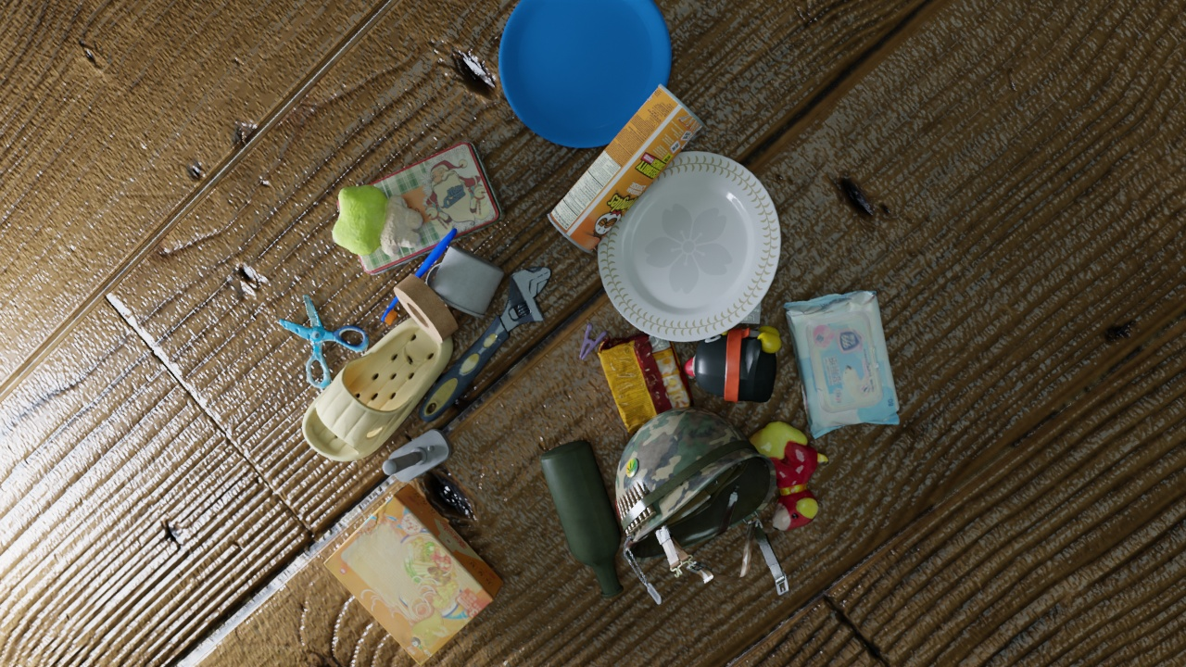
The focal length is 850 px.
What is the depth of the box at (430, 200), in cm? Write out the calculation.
Edge pixels: (359, 256), (495, 193)
Physical span across the view ≈ 20.0 cm
Span in the image = √((495 - 359)² + (256 - 193)²) = 150 px
Depth = focal length · physical span / span in the image = 850 · 20.0 / 150 = 113.3 cm
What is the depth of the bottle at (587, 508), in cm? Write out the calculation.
Edge pixels: (561, 444), (614, 596)
Physical span across the view ≈ 21.4 cm
Span in the image = √((614 - 561)² + (596 - 444)²) = 161 px
Depth = focal length · physical span / span in the image = 850 · 21.4 / 161 = 113.0 cm
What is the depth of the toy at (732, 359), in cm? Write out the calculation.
Edge pixels: (684, 365), (776, 365)
Physical span across the view ≈ 11.7 cm
Span in the image = 776 - 684 = 92 px
Depth = focal length · physical span / span in the image = 850 · 11.7 / 92 = 108.1 cm
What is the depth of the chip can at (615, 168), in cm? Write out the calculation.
Edge pixels: (682, 103), (565, 238)
Physical span across the view ≈ 22.6 cm
Span in the image = √((682 - 565)² + (238 - 103)²) = 179 px
Depth = focal length · physical span / span in the image = 850 · 22.6 / 179 = 107.3 cm
